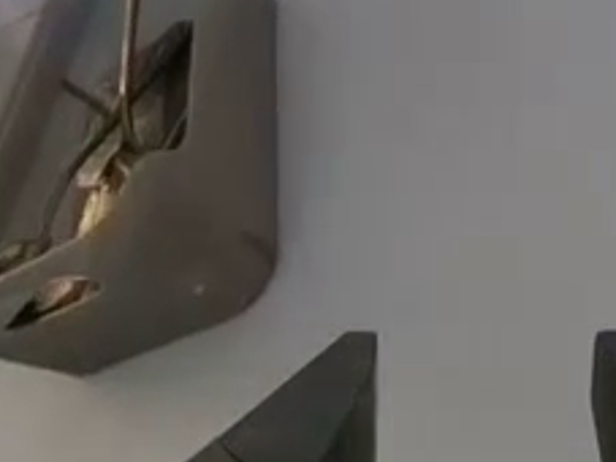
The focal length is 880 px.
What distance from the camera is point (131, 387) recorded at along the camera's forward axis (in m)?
0.362

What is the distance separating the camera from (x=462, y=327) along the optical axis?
278mm

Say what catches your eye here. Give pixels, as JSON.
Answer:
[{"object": "dark bin", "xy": [82, 123]}]

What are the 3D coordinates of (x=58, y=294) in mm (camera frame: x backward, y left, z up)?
(-318, 86, -22)

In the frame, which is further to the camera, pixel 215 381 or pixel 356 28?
pixel 356 28

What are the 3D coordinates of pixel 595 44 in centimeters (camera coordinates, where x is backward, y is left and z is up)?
(-29.4, -9.9, 6.4)

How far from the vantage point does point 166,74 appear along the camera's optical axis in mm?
409

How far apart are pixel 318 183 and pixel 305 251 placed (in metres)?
0.030

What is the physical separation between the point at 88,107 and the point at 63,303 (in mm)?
180

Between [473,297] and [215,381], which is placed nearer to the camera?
[473,297]

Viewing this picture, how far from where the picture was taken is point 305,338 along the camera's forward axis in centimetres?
31.7

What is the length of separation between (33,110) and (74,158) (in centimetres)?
3.2

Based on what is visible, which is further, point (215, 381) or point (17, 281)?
point (215, 381)

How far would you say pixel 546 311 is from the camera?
10.33 inches

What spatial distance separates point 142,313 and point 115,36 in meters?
0.184

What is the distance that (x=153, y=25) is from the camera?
0.396 meters

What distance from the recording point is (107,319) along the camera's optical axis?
13.08 inches

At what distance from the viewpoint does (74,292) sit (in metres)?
0.316
